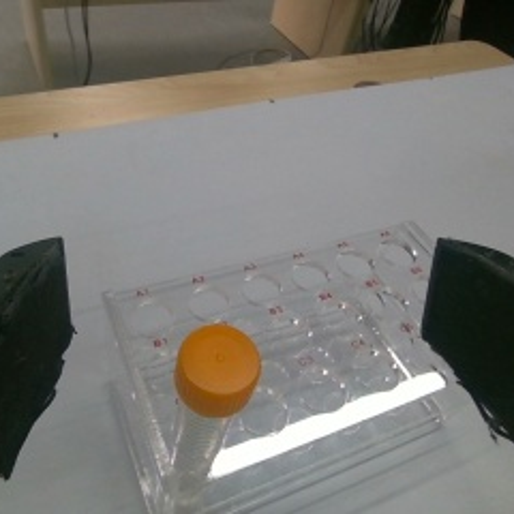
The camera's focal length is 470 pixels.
Question: I'm curious how wide the orange cap is.
[a] 42 millimetres
[b] 20 millimetres
Answer: b

